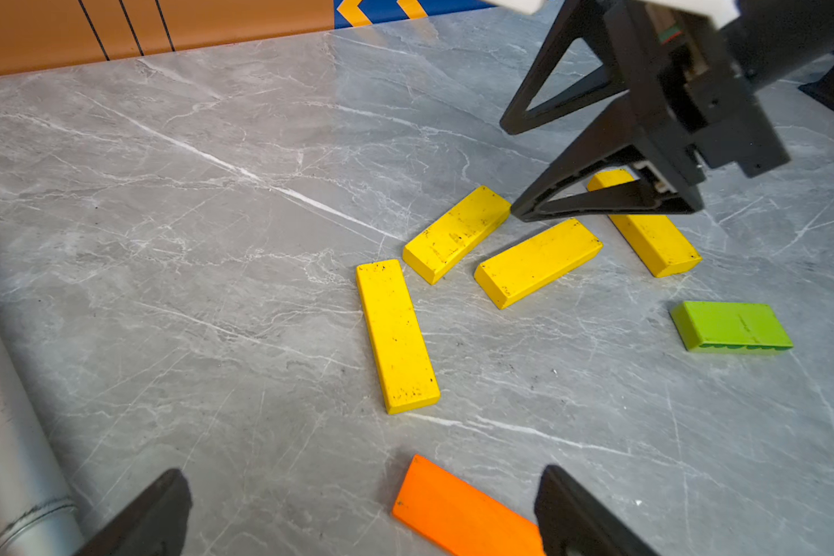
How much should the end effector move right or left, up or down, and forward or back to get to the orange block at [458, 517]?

About 1.7 inches right, 3.6 inches down and 1.9 inches forward.

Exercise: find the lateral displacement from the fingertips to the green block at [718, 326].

About 8.8 inches right.

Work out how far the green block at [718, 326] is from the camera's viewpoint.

9.5 inches or so.

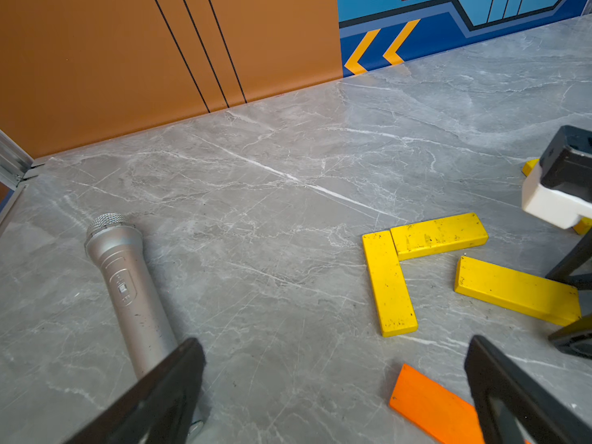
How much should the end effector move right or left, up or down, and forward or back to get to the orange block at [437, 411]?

About 2.8 inches right, 4.8 inches down and 1.7 inches forward.

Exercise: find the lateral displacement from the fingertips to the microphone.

About 8.9 inches left.

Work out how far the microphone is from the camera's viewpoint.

10.9 inches or so.

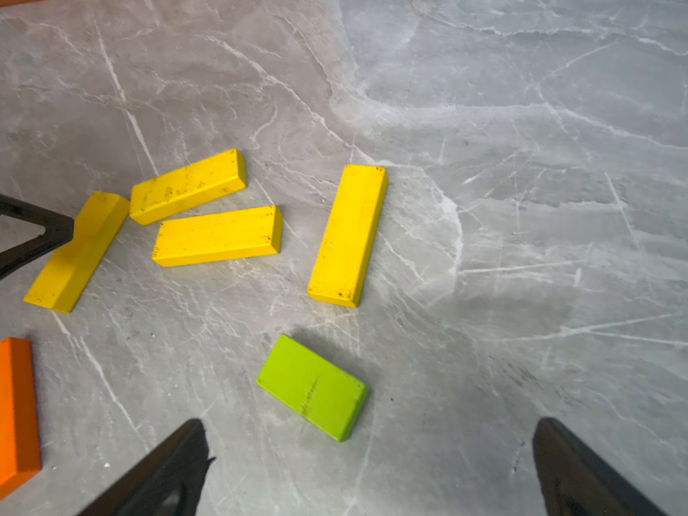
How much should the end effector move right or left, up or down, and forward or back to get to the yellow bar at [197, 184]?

About 5.4 inches left, 0.5 inches up and 7.4 inches forward.

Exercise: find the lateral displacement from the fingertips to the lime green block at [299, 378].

About 1.6 inches left.

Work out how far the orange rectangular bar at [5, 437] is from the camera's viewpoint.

7.9 inches or so.

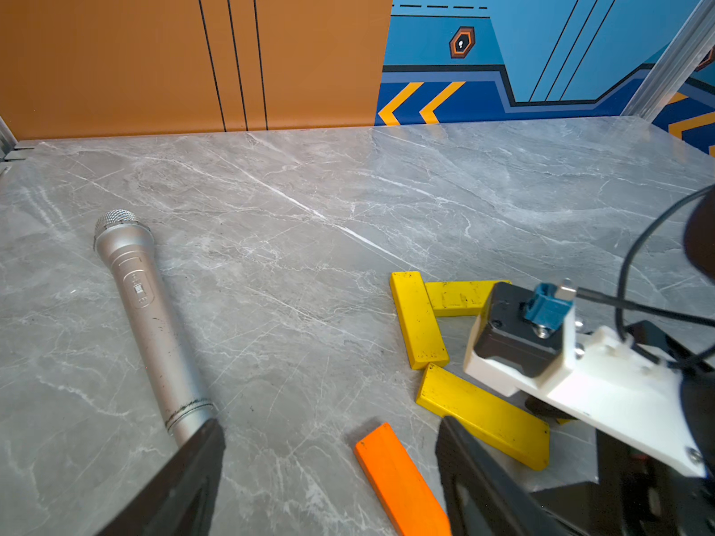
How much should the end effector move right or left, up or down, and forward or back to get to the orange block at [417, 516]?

About 2.1 inches right, 5.0 inches down and 1.5 inches forward.

